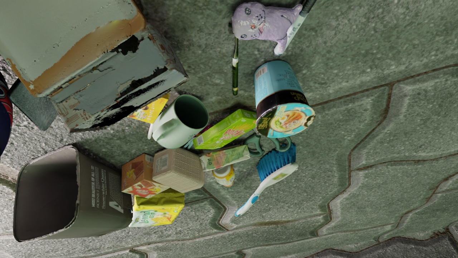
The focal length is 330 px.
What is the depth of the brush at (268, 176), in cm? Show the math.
Edges: (234, 215), (296, 163)
True size across the line of sight ~ 24.7 cm
Apparent size = sqrt((296 - 234)**2 + (215 - 163)**2) = 81 px
Distance from the camera = focal length * true size / apparent size = 330 * 24.7 / 81 = 100.6 cm
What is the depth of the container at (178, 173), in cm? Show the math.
Edges: (152, 172), (204, 172)
True size across the line of sight ~ 13.6 cm
Apparent size = 204 - 152 = 52 px
Distance from the camera = focal length * true size / apparent size = 330 * 13.6 / 52 = 86.3 cm
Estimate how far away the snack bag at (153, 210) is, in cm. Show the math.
Edges: (132, 210), (184, 204)
True size across the line of sight ~ 17.7 cm
Apparent size = sqrt((184 - 132)**2 + (210 - 204)**2) = 52 px
Distance from the camera = focal length * true size / apparent size = 330 * 17.7 / 52 = 112.3 cm
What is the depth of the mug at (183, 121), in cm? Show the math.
Edges: (158, 143), (201, 101)
True size across the line of sight ~ 12.4 cm
Apparent size = sqrt((201 - 158)**2 + (143 - 101)**2) = 60 px
Distance from the camera = focal length * true size / apparent size = 330 * 12.4 / 60 = 68.2 cm
